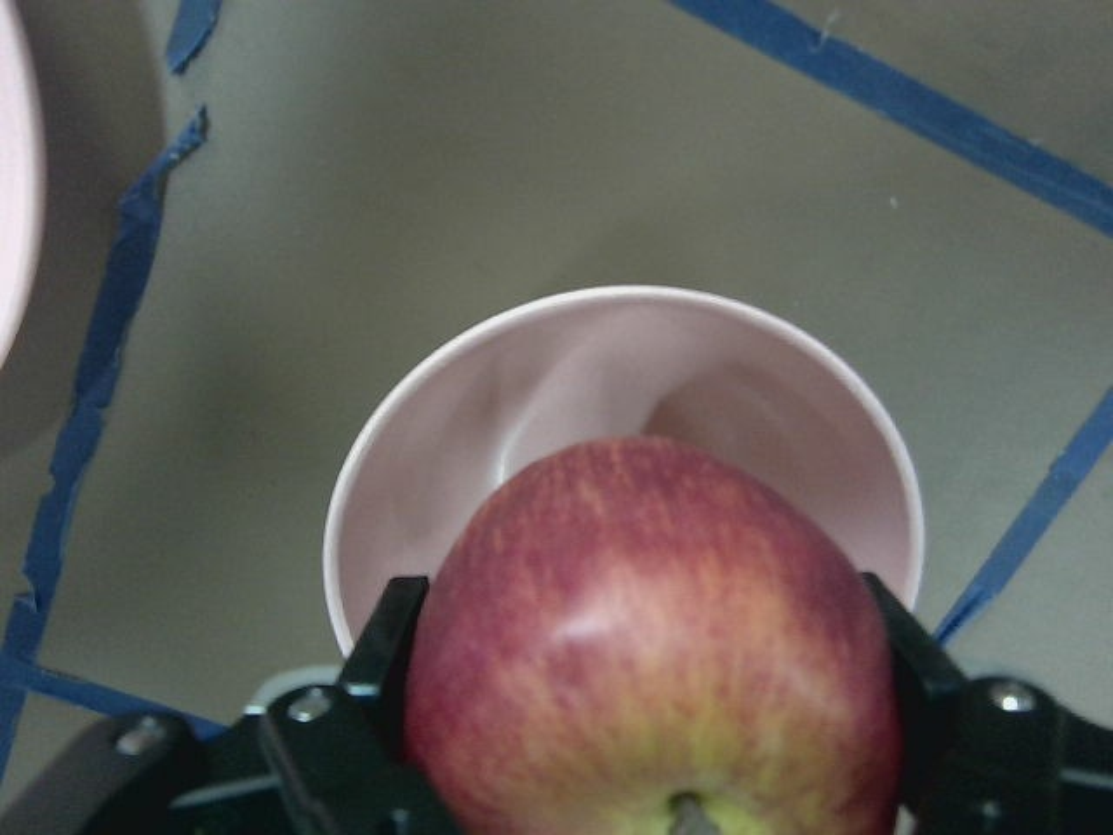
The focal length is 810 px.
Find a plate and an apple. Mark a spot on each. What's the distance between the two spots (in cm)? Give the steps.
Plate: at (21, 120), depth ≈ 15.5 cm
Apple: at (647, 644), depth ≈ 10.2 cm
Offset in the image plane ≈ 14.3 cm
Depth offset = 15.5 - 10.2 = 5.3 cm
Total distance = √(offset in the image plane² + depth offset²) = √(14.3² + 5.3²) = 15.3 cm
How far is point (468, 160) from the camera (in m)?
0.187
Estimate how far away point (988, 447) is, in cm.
21.6
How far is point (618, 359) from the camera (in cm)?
19.8
